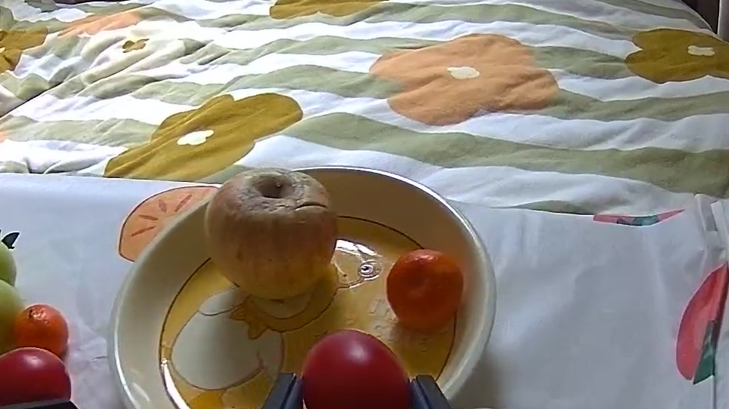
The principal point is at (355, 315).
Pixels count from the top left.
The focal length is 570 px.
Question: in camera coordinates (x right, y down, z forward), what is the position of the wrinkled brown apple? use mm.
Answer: (-39, -17, 272)

